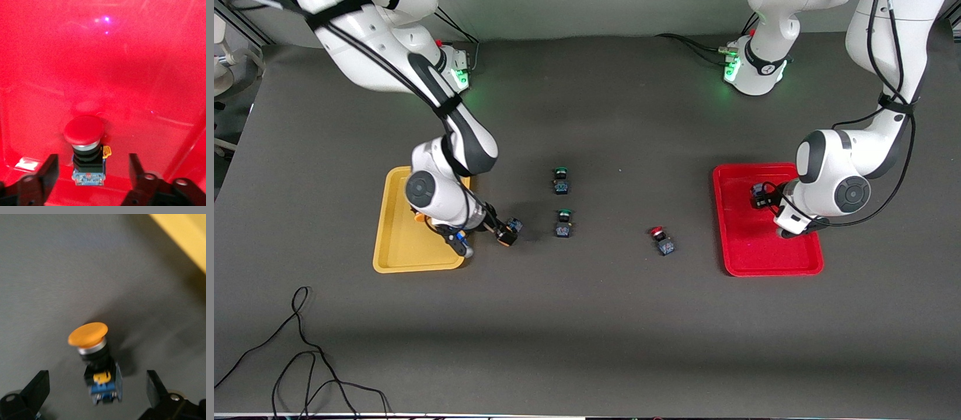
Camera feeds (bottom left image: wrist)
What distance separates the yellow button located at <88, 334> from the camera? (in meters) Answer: The camera is 0.151 meters from the yellow button located at <88, 334>.
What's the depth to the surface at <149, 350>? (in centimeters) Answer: I'd say 18.1 centimeters.
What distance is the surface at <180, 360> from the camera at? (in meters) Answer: 0.181 meters from the camera.
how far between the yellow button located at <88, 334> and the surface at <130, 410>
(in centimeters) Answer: I get 13.1 centimeters.
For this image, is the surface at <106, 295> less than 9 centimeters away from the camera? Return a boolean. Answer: False
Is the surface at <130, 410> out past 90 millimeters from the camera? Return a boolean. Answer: True
